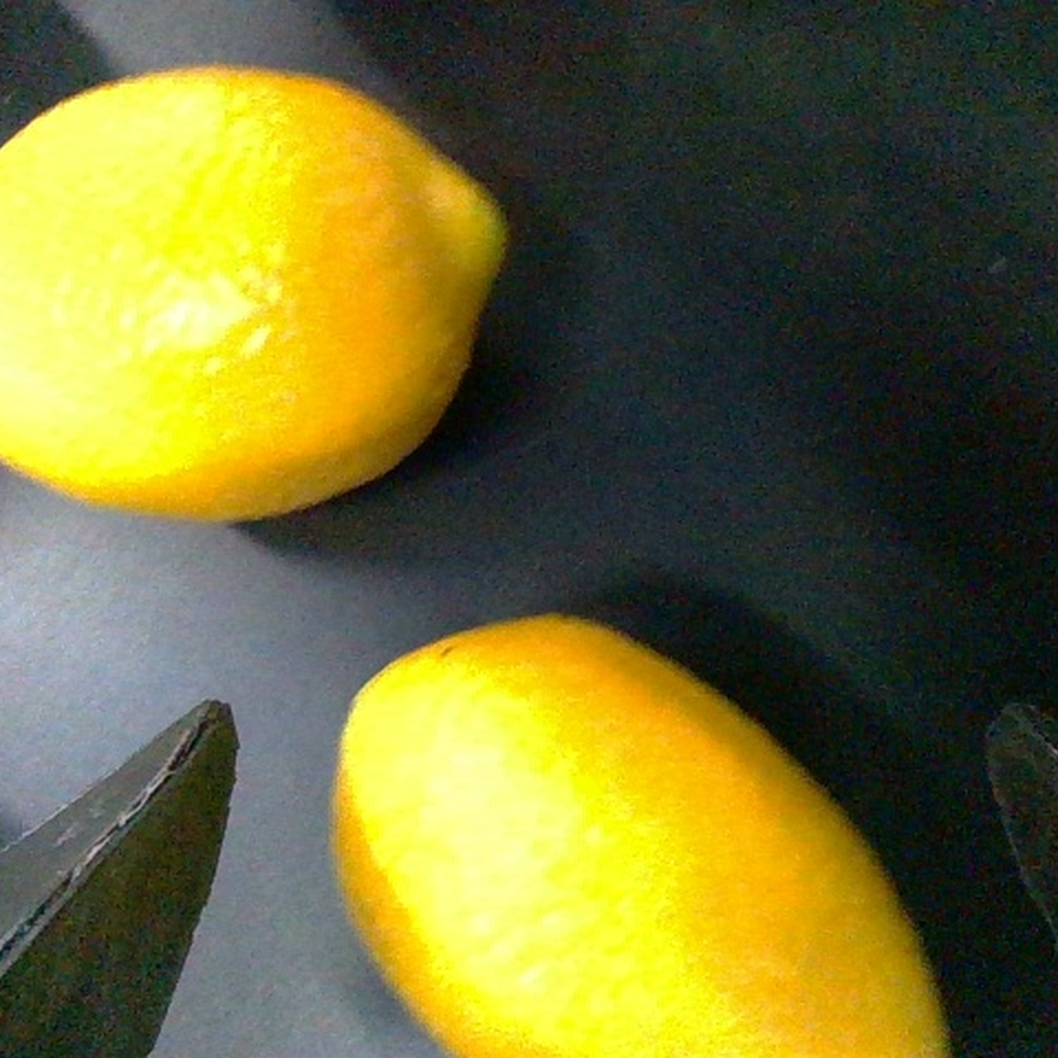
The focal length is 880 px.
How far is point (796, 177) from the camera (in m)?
0.167
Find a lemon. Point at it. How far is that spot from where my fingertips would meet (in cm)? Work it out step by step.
Where the fingertips would meet: at (603, 736), depth ≈ 10.0 cm
Lemon: at (197, 303), depth ≈ 10.7 cm
Ahead = object depth − fingertip depth = 10.7 − 10.0 = 0.7 cm
Right of the fingertips ≈ -4.9 cm
Down from the fingertips ≈ -5.1 cm
Total distance = √(ahead² + right² + down²) = √(0.7² + (-4.9)² + (-5.1)²) = 7.1 cm
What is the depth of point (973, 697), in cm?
14.0
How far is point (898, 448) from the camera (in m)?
0.152
